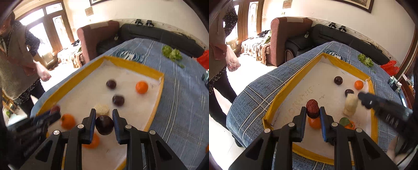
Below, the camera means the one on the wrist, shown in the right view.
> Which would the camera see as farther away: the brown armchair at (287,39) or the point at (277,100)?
brown armchair at (287,39)
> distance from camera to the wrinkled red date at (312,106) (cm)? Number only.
11.8
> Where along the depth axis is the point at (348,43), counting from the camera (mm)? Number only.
1229
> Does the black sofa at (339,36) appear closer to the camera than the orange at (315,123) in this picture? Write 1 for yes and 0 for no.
0
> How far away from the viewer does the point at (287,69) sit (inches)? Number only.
9.4
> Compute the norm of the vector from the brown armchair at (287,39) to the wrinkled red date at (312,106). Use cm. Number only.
138.6
